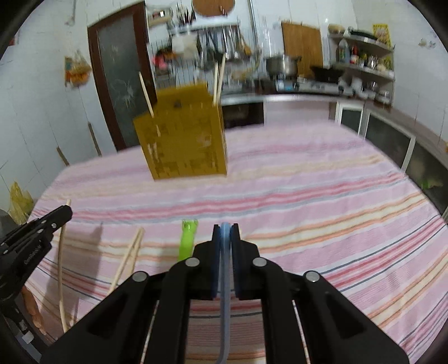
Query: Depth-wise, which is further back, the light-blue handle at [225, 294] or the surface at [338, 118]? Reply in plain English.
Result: Between the light-blue handle at [225, 294] and the surface at [338, 118], the more distant from the lens is the surface at [338, 118].
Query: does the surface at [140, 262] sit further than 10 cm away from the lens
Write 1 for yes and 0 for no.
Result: 1
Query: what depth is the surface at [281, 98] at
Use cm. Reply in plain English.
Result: Measured from the camera, the surface at [281, 98] is 92.6 cm away.
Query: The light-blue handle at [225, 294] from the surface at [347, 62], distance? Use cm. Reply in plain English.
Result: The distance separating the light-blue handle at [225, 294] and the surface at [347, 62] is roughly 195.7 cm.
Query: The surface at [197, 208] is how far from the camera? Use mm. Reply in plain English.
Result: The distance between the lens and the surface at [197, 208] is 250 mm.
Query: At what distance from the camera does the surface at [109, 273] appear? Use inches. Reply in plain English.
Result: The distance between the lens and the surface at [109, 273] is 6.6 in.
